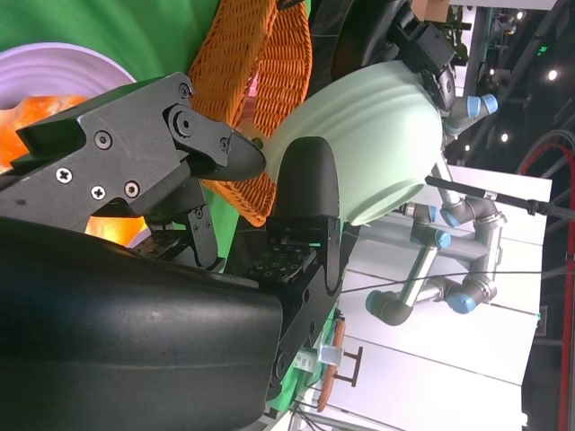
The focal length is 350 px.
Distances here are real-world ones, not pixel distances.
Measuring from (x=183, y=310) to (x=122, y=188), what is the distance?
1.72 inches

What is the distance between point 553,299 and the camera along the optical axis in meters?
3.955

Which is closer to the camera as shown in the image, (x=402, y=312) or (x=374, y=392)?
(x=402, y=312)

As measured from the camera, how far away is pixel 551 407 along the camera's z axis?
367.1cm

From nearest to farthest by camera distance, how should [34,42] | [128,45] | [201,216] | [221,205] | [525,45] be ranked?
1. [201,216]
2. [34,42]
3. [128,45]
4. [221,205]
5. [525,45]

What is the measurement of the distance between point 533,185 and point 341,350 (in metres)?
1.637

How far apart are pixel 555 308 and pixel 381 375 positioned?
10.927 ft

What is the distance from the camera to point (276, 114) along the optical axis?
50.9 centimetres

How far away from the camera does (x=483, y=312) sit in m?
1.809

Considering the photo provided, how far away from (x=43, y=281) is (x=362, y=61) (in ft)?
0.979

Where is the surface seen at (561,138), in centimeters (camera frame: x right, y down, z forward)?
(350.8, -98.8, 449.1)

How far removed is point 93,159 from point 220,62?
0.306 meters

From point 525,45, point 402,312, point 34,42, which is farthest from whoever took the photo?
point 525,45

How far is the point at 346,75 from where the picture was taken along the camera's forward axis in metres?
0.315

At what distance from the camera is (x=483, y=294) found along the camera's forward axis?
1585mm

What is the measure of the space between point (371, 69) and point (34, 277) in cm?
28.9

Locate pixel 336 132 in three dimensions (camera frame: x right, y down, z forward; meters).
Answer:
(0.036, -0.067, 0.286)

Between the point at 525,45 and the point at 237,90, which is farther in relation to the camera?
the point at 525,45

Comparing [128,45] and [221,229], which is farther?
[221,229]

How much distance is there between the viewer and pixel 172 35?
0.346 meters

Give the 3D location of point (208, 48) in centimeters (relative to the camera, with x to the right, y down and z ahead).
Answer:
(-9.2, -18.4, 38.4)

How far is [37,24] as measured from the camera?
0.712 ft

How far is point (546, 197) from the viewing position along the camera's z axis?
186.1 cm
